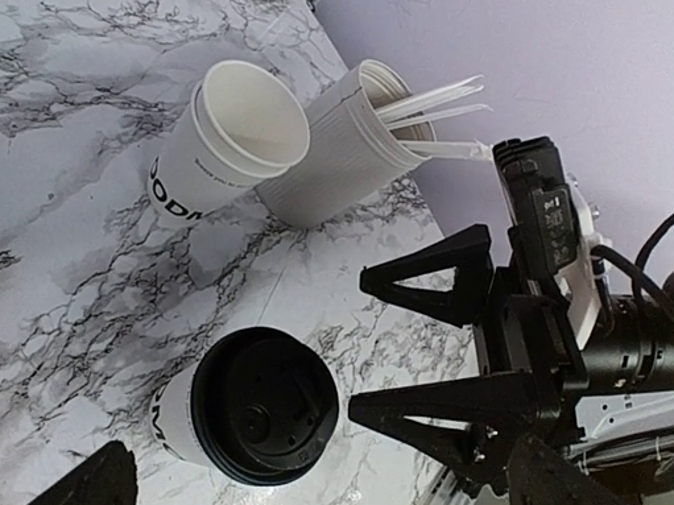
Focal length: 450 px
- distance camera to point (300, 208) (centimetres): 43.0
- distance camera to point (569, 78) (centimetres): 56.0
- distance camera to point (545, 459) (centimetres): 8.0
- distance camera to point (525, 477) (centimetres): 8.5
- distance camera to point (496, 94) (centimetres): 62.9
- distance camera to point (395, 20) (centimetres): 67.7
